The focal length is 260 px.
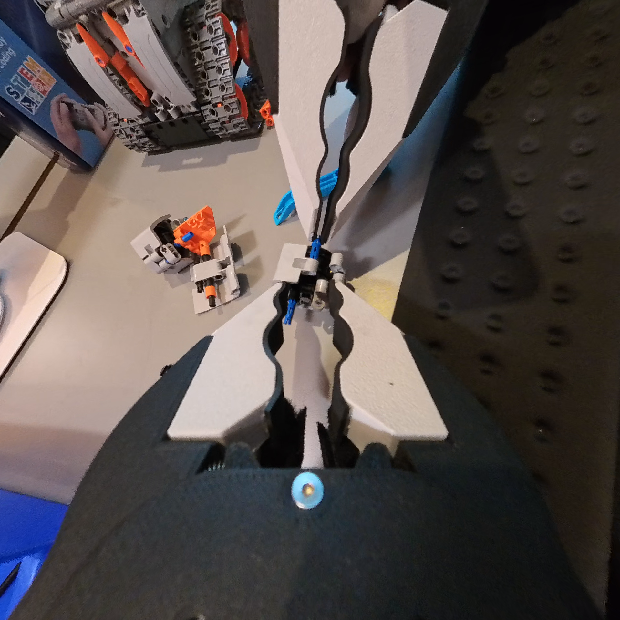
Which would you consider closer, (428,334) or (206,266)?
(428,334)

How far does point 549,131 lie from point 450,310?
121 mm

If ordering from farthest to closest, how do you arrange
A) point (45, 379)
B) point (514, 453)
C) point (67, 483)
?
1. point (45, 379)
2. point (67, 483)
3. point (514, 453)

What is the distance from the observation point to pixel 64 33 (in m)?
0.198

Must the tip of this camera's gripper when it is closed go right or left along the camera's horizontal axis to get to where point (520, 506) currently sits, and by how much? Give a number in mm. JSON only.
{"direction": "right", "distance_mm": 40}

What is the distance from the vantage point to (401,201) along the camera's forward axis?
0.188 metres

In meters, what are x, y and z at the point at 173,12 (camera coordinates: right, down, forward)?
(-0.102, -0.223, 0.195)

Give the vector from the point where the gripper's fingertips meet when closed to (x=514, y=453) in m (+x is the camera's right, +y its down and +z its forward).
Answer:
(0.046, 0.048, -0.093)

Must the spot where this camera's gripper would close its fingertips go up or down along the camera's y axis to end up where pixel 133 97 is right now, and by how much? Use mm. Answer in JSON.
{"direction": "up", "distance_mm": 187}

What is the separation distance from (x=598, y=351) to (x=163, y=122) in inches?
14.10

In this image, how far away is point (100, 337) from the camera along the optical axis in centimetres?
23.9

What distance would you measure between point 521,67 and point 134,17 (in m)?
0.260

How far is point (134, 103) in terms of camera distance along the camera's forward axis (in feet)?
0.818

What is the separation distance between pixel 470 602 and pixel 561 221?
16.8cm

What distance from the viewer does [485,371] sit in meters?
0.124

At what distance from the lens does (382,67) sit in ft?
0.345

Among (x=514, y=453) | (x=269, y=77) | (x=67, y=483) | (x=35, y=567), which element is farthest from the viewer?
(x=67, y=483)

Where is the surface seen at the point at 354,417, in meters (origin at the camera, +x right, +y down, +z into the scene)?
(0.012, 0.028, 0.068)

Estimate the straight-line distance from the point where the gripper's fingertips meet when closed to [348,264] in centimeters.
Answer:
4.6

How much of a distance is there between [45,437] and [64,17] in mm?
323

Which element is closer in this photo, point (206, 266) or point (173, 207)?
point (206, 266)

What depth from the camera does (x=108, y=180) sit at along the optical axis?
1.032 ft

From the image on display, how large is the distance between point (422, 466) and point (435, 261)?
11.9 centimetres

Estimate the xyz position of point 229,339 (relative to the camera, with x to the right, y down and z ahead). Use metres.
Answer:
(-0.029, 0.010, 0.092)

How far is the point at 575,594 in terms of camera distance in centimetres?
4.1

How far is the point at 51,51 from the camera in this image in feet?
0.896

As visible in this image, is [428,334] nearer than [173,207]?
Yes
